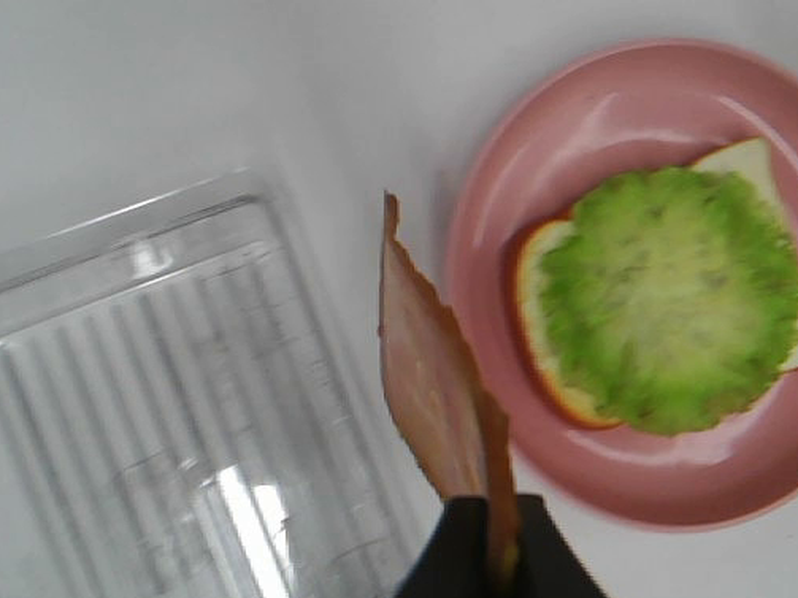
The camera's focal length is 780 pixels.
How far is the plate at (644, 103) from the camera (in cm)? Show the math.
True size ~ 20.7 cm
Edge pixels: (581, 61), (784, 499)
Apparent size = sqrt((784 - 581)**2 + (499 - 61)**2) = 483 px
Distance = focal length * true size / apparent size = 780 * 20.7 / 483 = 33.4 cm
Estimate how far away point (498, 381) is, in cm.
33.5
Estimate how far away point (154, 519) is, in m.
0.318
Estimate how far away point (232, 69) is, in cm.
33.4
